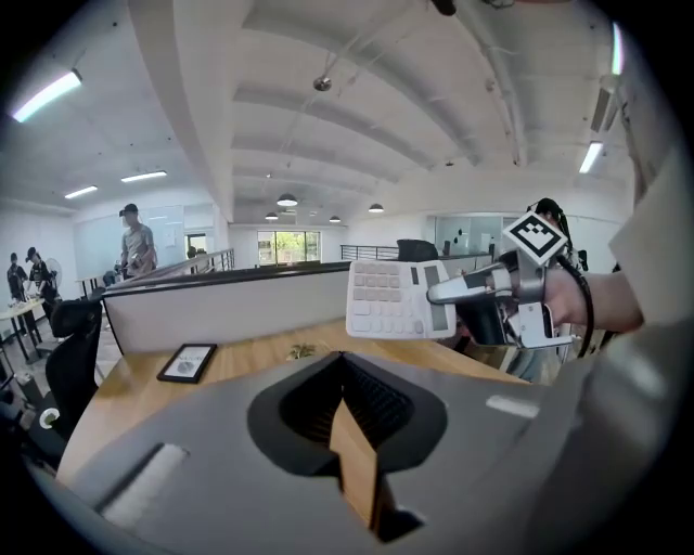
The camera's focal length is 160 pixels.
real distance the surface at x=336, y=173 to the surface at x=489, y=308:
6.0 metres.
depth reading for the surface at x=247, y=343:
0.6 metres.
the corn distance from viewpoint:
Not in this picture.
